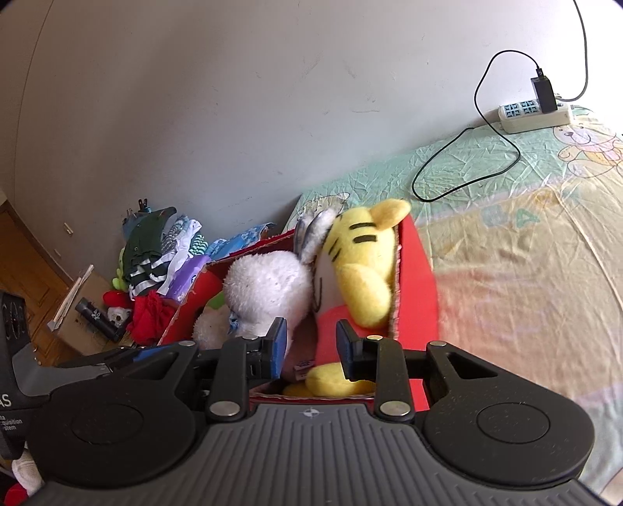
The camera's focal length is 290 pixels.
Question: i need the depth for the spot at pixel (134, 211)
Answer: About 101 cm from the camera.

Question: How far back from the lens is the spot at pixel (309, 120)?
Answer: Around 63 cm.

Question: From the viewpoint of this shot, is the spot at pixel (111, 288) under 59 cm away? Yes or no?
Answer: no

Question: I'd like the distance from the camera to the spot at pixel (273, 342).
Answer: The spot at pixel (273, 342) sits about 10 cm away.

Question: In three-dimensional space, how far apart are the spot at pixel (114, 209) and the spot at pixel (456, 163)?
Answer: Looks like 126 cm.

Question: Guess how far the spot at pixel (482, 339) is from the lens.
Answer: Estimated at 24 cm.

